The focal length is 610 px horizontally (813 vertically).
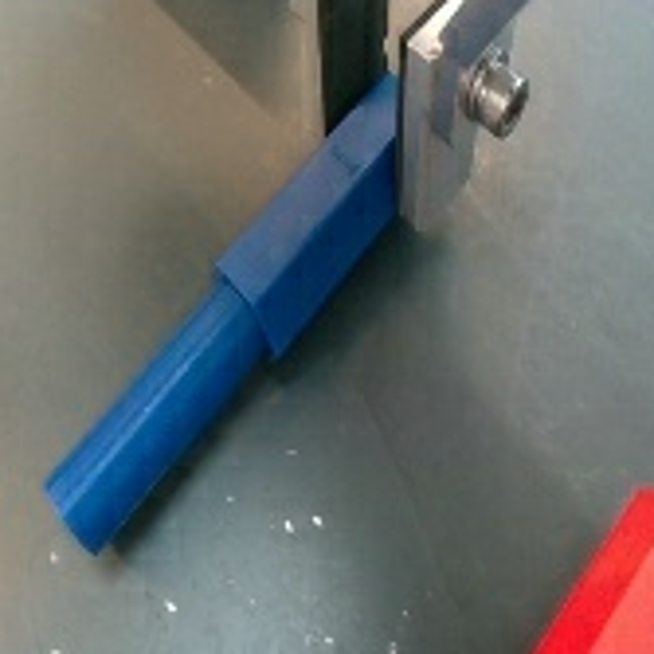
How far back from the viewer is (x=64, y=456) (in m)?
0.137

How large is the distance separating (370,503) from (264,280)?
42mm

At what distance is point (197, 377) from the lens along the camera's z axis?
0.135 meters

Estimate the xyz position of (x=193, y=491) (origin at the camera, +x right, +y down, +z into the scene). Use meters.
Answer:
(-0.028, 0.026, 0.133)

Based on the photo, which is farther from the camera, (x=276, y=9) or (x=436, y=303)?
(x=276, y=9)

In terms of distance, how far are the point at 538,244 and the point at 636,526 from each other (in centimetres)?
5.9

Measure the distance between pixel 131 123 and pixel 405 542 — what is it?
11.4cm

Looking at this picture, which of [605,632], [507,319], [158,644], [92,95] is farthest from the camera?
[92,95]

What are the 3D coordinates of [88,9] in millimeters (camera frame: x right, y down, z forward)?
(-75, -75, 190)

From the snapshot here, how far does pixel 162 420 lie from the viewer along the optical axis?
0.132 meters

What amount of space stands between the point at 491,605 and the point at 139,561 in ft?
0.234

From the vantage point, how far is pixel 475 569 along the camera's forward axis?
12.4 centimetres

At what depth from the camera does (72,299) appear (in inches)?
5.96

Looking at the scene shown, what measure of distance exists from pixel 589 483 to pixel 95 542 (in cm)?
10.2

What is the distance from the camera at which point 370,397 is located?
139 mm

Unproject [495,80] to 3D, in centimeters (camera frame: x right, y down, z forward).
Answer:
(3.3, -3.6, 11.6)

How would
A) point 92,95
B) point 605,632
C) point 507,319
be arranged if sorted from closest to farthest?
point 605,632, point 507,319, point 92,95

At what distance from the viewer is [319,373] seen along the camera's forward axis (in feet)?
0.464

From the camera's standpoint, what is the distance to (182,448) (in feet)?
0.445

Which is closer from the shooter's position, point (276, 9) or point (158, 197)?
point (158, 197)

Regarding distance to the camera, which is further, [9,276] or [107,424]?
[9,276]

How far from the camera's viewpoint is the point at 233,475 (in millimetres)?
134
